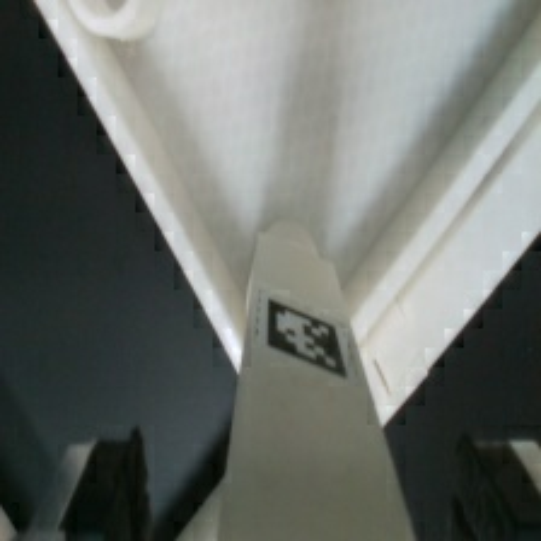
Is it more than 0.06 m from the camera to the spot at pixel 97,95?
Yes
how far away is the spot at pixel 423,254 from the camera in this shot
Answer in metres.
0.155 m
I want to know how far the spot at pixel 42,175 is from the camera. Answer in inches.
7.1 in
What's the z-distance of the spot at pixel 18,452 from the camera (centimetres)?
20.2 cm
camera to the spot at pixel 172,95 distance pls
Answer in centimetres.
17.1 cm
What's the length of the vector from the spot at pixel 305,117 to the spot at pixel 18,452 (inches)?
7.0 in
